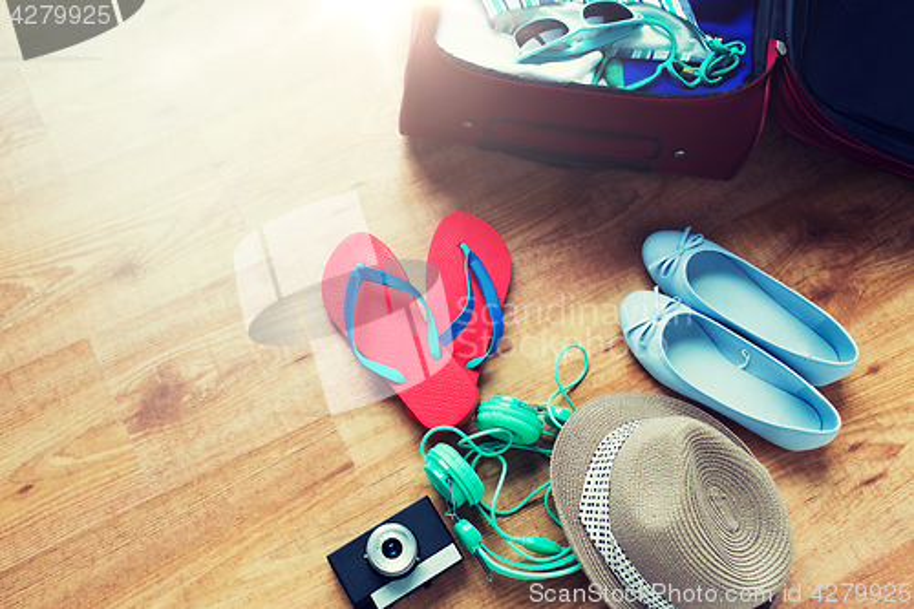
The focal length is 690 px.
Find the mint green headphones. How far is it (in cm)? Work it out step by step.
Location: (470, 487)
Endpoints: (503, 395), (503, 575)
Apparent span = 575 - 395 = 180 px
Physical span ~ 18.0 cm
Depth = focal length * physical span / apparent span = 690 * 18.0 / 180 = 69.0 cm
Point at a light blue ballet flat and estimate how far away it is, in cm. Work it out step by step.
Location: (726, 372)
Endpoints: (620, 308), (832, 438)
Apparent span = sqrt((832 - 620)**2 + (438 - 308)**2) = 249 px
Physical span ~ 27.1 cm
Depth = focal length * physical span / apparent span = 690 * 27.1 / 249 = 75.1 cm
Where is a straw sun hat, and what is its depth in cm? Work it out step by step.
Location: (668, 507)
Endpoints: (563, 428), (779, 589)
Apparent span = sqrt((779 - 563)**2 + (589 - 428)**2) = 269 px
Physical span ~ 23.9 cm
Depth = focal length * physical span / apparent span = 690 * 23.9 / 269 = 61.3 cm
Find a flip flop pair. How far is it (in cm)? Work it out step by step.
Location: (428, 319)
Endpoints: (377, 238), (448, 425)
Apparent span = sqrt((448 - 377)**2 + (425 - 238)**2) = 200 px
Physical span ~ 22.0 cm
Depth = focal length * physical span / apparent span = 690 * 22.0 / 200 = 75.9 cm
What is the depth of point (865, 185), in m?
0.82
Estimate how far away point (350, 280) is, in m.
0.76
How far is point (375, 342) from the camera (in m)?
0.76
